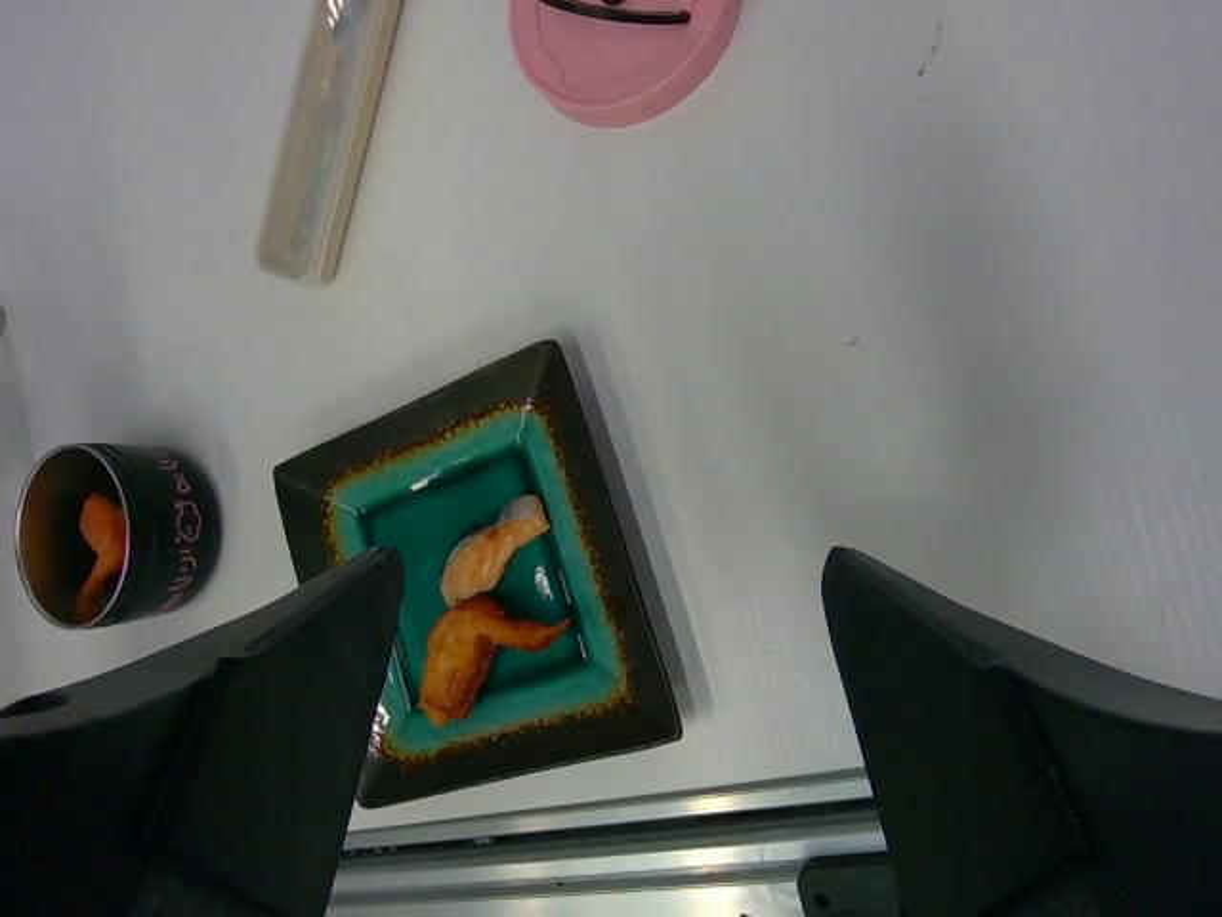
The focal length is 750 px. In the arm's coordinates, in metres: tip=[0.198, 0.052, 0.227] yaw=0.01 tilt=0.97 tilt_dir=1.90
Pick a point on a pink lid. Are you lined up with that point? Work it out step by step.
Pink lid: at (621, 42)
Going straight down, the gripper lands at: (811, 519)
Error right in the image ≈ -0.082 m
Error up in the image ≈ 0.234 m
Image right, in the arm's axes = (cos(yaw), sin(yaw)) = (cos(0.01), sin(0.01)) = (1.000, 0.010)
Image up, in the arm's axes = (-sin(yaw), cos(yaw)) = (-0.010, 1.000)
Move = error right × image right + error up × image up = -0.082 × (1.000, 0.010) + 0.234 × (-0.010, 1.000) = (-0.084, 0.233) m
Target = tip + move = (0.198, 0.052) + (-0.084, 0.233) = (0.114, 0.285) m
Length of the move = √((-0.084)² + 0.233²) = 0.248 m
Lined up (within 0.02 m)? 0.248 ≥ 0.02, so no
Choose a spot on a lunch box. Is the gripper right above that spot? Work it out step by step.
Lunch box: at (168, 530)
Going straight down, the gripper lands at: (811, 519)
Error right in the image ≈ -0.386 m
Error up in the image ≈ -0.007 m
Image right, in the arm's axes = (cos(yaw), sin(yaw)) = (cos(0.01), sin(0.01)) = (1.000, 0.010)
Image up, in the arm's axes = (-sin(yaw), cos(yaw)) = (-0.010, 1.000)
Move = error right × image right + error up × image up = -0.386 × (1.000, 0.010) + (-0.007) × (-0.010, 1.000) = (-0.386, -0.011) m
Target = tip + move = (0.198, 0.052) + (-0.386, -0.011) = (-0.188, 0.041) m
Length of the move = √((-0.386)² + (-0.011)²) = 0.386 m
Lined up (within 0.02 m)? 0.386 ≥ 0.02, so no
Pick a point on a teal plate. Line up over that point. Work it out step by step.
Teal plate: at (573, 411)
Going straight down, the gripper lands at: (811, 519)
Error right in the image ≈ -0.112 m
Error up in the image ≈ 0.054 m
Image right, in the arm's axes = (cos(yaw), sin(yaw)) = (cos(0.01), sin(0.01)) = (1.000, 0.010)
Image up, in the arm's axes = (-sin(yaw), cos(yaw)) = (-0.010, 1.000)
Move = error right × image right + error up × image up = -0.112 × (1.000, 0.010) + 0.054 × (-0.010, 1.000) = (-0.113, 0.053) m
Target = tip + move = (0.198, 0.052) + (-0.113, 0.053) = (0.085, 0.105) m
Length of the move = √((-0.113)² + 0.053²) = 0.125 m
Lined up before moving (within 0.02 m)? 0.125 ≥ 0.02, so no
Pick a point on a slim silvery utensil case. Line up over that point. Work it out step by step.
Slim silvery utensil case: at (329, 134)
Going straight down, the gripper lands at: (811, 519)
Error right in the image ≈ -0.276 m
Error up in the image ≈ 0.231 m
Image right, in the arm's axes = (cos(yaw), sin(yaw)) = (cos(0.01), sin(0.01)) = (1.000, 0.010)
Image up, in the arm's axes = (-sin(yaw), cos(yaw)) = (-0.010, 1.000)
Move = error right × image right + error up × image up = -0.276 × (1.000, 0.010) + 0.231 × (-0.010, 1.000) = (-0.278, 0.228) m
Target = tip + move = (0.198, 0.052) + (-0.278, 0.228) = (-0.080, 0.280) m
Length of the move = √((-0.278)² + 0.228²) = 0.360 m
Lined up before moving (within 0.02 m)? 0.360 ≥ 0.02, so no
